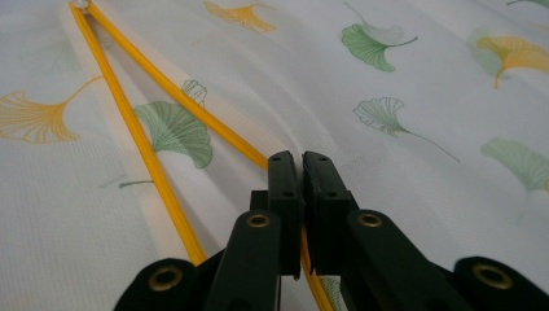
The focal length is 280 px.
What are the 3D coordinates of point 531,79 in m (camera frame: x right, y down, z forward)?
(0.190, -0.056, 0.207)

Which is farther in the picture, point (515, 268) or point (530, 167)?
point (530, 167)

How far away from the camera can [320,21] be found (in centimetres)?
21.8

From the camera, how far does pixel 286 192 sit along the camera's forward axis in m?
0.08

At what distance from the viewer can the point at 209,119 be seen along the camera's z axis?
15.5 cm

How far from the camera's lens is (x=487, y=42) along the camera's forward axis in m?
0.22

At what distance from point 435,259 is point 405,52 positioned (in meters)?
0.15

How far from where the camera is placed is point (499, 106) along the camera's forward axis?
0.19 m

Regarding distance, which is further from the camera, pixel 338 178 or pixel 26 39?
pixel 26 39

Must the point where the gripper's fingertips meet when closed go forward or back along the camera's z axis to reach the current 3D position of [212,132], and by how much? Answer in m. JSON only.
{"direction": "forward", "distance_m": 0.040}

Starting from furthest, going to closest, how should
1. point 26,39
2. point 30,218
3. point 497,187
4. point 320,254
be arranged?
point 26,39, point 497,187, point 30,218, point 320,254

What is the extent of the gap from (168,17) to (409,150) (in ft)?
0.61

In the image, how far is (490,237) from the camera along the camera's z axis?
14.0 cm

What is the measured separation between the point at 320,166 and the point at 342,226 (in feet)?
0.08

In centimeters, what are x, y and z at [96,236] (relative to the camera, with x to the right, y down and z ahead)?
(-7.8, 3.6, 12.3)

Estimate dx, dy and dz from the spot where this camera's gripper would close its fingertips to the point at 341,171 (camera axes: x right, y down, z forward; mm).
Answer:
(27, 2, 37)

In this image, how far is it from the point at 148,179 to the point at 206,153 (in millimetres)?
31

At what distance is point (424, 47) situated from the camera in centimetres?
21.4

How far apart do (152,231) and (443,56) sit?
0.23m

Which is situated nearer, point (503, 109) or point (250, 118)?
point (250, 118)

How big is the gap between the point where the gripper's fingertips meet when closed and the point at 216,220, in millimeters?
38

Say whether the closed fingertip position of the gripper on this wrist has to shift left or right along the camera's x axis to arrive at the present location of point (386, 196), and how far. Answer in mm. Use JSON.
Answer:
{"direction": "right", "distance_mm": 49}

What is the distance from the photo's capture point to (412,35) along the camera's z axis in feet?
0.72

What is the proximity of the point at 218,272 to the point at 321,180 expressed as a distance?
43 mm

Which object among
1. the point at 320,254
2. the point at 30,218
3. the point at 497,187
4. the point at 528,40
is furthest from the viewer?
the point at 528,40

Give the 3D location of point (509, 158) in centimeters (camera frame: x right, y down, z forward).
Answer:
(14.1, 0.2, 16.7)

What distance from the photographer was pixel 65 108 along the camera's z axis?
15.6 cm
